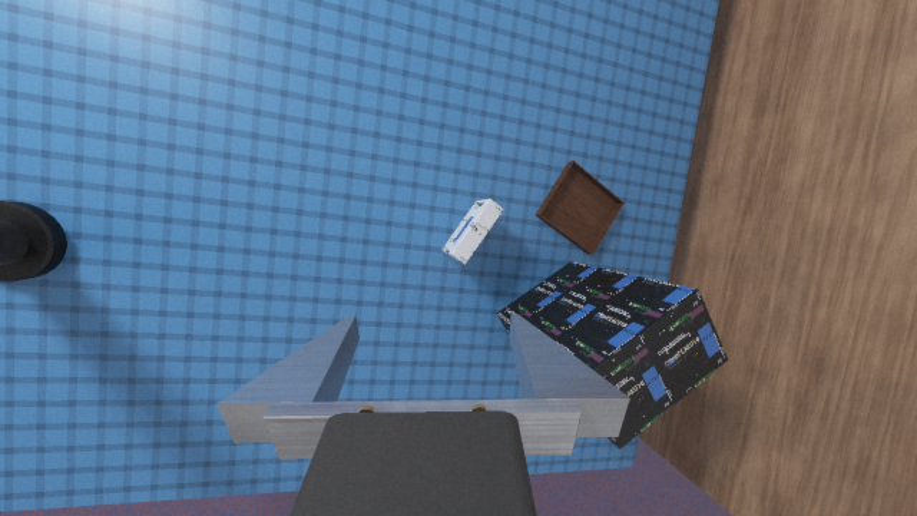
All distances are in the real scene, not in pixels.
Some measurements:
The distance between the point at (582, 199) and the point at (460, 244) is 10 in.
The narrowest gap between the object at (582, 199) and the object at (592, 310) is 1 in.
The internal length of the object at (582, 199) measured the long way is 5 in.
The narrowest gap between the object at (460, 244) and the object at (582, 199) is 3 in.
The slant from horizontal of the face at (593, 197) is 1°.
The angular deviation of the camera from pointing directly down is 15°.
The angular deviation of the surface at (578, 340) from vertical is 0°.
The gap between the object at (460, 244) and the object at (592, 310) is 5 in.
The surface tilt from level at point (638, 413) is 0°.
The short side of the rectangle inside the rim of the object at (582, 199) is 4 in.
